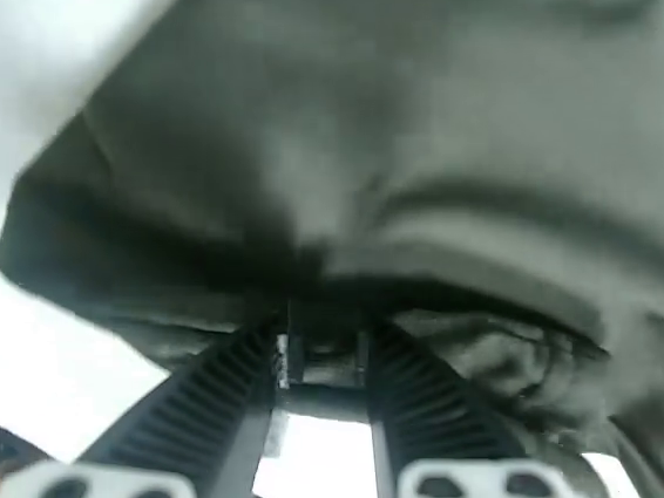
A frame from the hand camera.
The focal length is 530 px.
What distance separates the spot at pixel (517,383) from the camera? around 0.155 metres
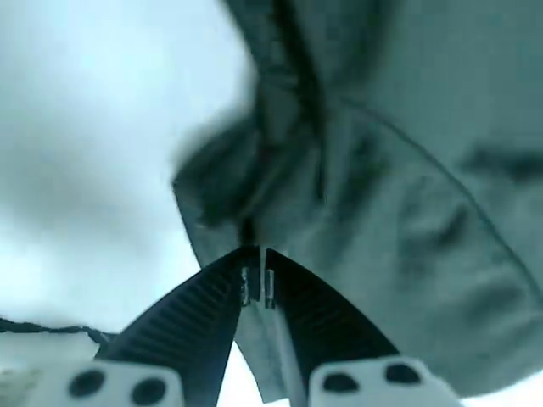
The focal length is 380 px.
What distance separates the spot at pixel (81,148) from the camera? around 0.125 metres
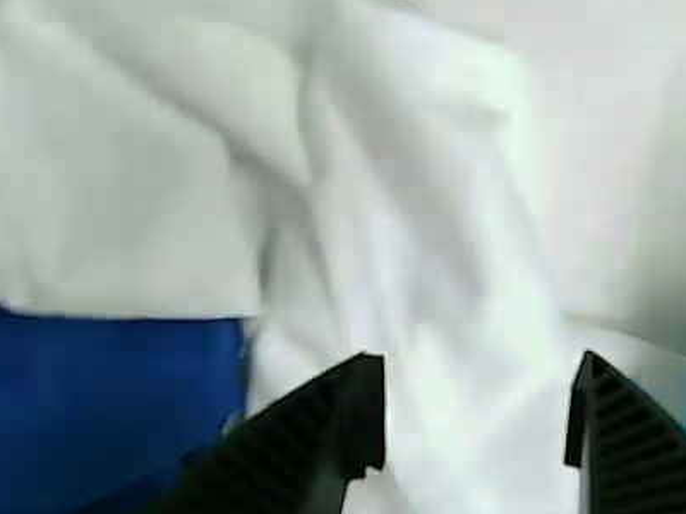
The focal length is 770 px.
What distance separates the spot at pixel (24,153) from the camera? around 0.226 metres
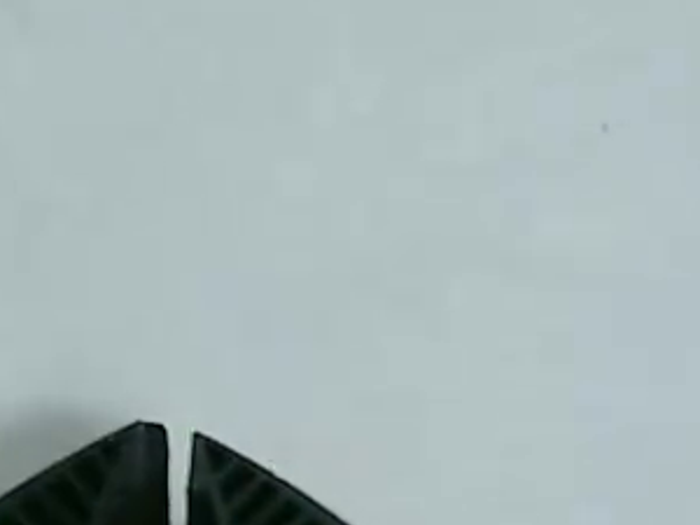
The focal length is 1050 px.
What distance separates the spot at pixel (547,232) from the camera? around 0.148 metres
